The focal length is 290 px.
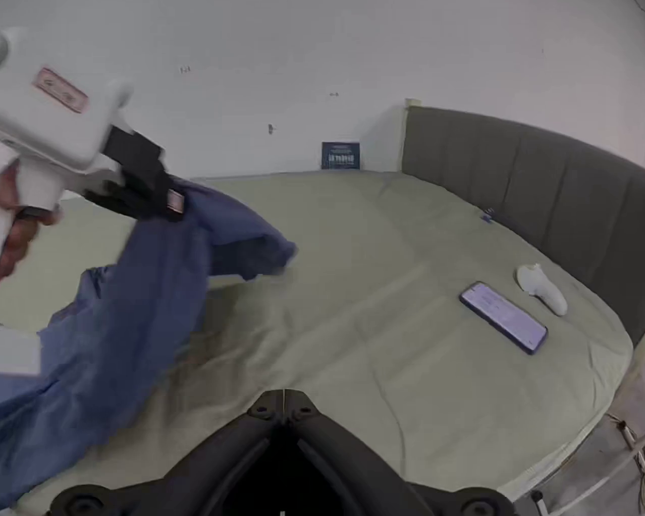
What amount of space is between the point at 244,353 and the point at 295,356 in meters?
0.065

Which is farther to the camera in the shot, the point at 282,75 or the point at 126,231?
the point at 282,75

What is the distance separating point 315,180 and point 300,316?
72.4cm

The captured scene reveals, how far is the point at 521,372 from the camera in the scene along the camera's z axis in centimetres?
32.1

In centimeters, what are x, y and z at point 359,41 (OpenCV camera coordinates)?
(18.6, -91.9, 99.6)

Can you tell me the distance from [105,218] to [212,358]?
66.8 centimetres

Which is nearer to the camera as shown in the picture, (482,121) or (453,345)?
(453,345)

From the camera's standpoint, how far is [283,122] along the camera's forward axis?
1107 millimetres

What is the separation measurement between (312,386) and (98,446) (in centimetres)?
25.3

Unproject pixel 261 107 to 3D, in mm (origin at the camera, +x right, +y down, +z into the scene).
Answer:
(-234, -619, 1054)

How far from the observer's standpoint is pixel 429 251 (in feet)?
1.891

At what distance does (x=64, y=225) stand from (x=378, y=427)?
3.208 ft

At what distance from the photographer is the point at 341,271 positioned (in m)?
0.504

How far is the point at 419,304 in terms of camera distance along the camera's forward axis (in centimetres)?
44.0

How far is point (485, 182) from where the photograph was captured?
0.735 m

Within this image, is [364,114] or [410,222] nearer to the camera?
[410,222]

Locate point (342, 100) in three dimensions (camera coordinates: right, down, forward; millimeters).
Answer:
(100, -674, 1118)

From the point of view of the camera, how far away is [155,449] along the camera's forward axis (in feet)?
0.688

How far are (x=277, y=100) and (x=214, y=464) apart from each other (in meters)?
1.227

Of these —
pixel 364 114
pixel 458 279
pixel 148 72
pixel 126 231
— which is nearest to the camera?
pixel 458 279

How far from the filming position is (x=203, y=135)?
104.1cm

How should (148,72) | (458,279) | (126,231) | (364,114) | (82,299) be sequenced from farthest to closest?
(364,114)
(148,72)
(126,231)
(458,279)
(82,299)

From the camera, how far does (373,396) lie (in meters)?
0.298
